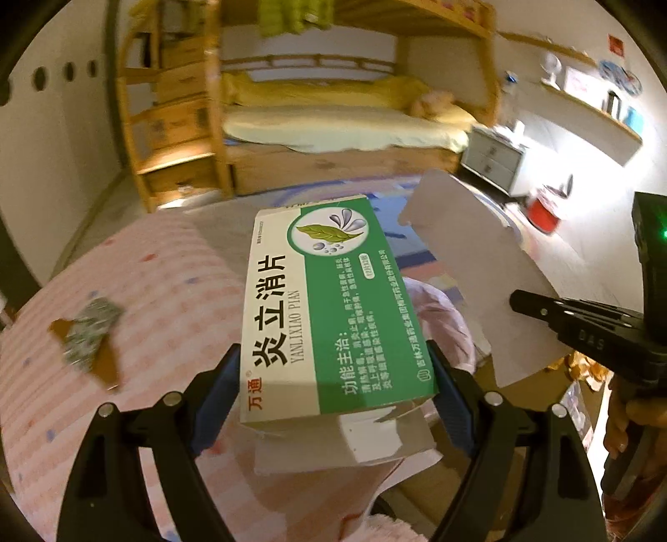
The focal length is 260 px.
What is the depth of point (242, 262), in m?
0.890
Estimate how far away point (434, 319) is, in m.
0.460
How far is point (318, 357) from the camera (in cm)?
9.4
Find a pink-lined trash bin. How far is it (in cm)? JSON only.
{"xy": [442, 316], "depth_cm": 43.6}
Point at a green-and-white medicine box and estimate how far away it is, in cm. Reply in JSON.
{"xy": [330, 308], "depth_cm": 10.9}
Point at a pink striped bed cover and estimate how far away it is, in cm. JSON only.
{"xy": [175, 267], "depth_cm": 25.9}
